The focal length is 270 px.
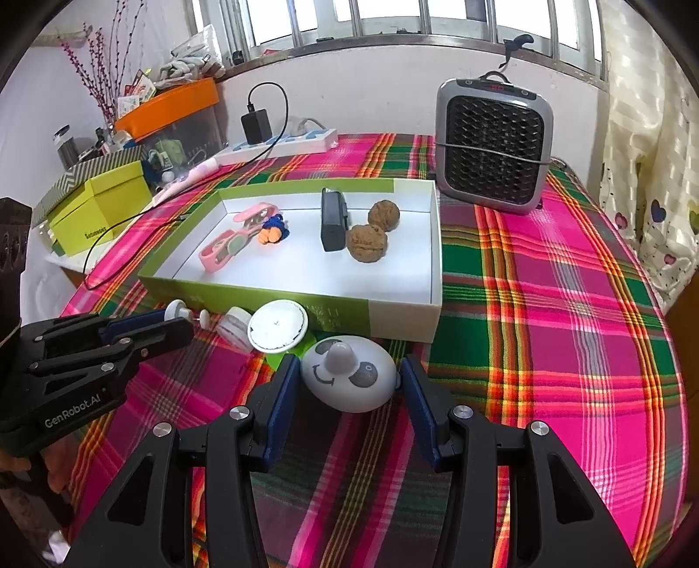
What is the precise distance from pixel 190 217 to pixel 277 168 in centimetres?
19.4

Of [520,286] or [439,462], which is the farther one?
[520,286]

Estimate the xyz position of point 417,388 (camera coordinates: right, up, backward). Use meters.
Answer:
(0.026, -0.035, -0.092)

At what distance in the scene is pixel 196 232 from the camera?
25.1cm

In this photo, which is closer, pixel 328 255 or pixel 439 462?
pixel 439 462

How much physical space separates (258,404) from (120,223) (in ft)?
1.615

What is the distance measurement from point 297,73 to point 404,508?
0.700 m

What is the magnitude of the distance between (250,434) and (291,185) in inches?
9.37

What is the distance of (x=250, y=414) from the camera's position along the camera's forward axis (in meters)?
0.075

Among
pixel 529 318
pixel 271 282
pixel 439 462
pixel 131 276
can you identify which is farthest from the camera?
pixel 131 276

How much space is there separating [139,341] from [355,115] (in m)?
0.578

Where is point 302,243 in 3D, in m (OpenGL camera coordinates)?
(-0.040, 0.044, -0.233)

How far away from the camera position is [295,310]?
0.466 feet

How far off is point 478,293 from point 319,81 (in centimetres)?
56.1

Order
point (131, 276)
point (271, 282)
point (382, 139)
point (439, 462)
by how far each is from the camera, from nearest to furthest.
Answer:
point (439, 462) → point (271, 282) → point (131, 276) → point (382, 139)

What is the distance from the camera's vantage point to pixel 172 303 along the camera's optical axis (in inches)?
5.80

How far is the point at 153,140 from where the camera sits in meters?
0.425

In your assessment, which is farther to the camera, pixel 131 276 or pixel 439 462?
pixel 131 276

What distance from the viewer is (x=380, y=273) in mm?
197

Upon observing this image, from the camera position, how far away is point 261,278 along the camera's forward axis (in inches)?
8.23

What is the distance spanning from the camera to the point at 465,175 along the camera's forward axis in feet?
0.742

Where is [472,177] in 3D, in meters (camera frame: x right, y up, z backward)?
(0.120, 0.111, -0.222)

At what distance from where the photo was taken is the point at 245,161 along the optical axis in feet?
1.467
